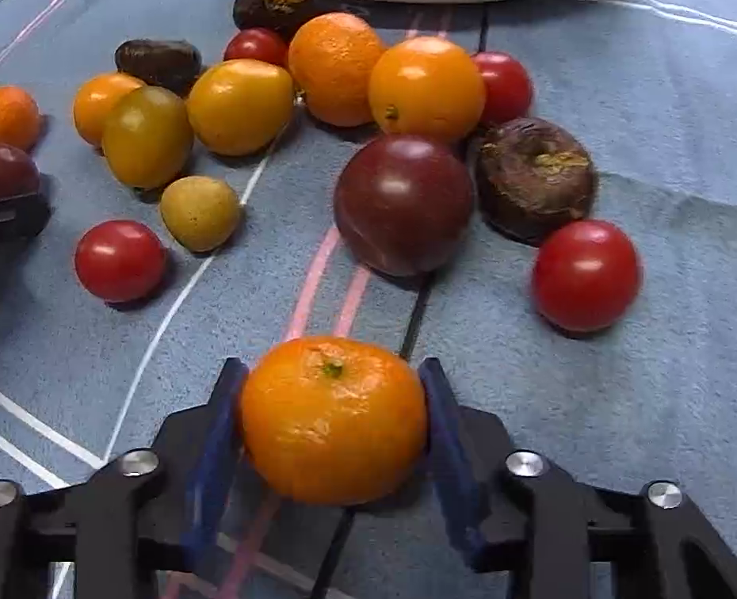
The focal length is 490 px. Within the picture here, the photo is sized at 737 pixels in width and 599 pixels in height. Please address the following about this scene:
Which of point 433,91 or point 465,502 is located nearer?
point 465,502

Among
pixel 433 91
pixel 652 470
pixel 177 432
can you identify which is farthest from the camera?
pixel 433 91

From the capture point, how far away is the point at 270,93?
161 millimetres

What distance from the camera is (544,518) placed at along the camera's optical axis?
6.8 centimetres

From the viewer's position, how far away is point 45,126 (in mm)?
209

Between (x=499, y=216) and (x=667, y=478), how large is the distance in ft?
0.306

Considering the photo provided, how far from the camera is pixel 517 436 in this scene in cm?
12.2

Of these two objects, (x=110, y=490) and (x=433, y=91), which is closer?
(x=110, y=490)

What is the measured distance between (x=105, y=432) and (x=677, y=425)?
0.550 feet

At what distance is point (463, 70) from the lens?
0.136 meters

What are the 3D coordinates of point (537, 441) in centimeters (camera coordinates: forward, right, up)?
(12.1, 4.5, -3.8)

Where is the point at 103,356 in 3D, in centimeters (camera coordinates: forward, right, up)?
(14.3, -8.6, -2.1)

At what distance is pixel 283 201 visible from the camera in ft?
0.551

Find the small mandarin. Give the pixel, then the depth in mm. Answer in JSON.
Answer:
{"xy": [333, 419], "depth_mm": 94}

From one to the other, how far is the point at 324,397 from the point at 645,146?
15.3 cm

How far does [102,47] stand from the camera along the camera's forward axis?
0.780 feet

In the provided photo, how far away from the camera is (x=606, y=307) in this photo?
0.389 ft

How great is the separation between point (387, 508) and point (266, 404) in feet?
0.151
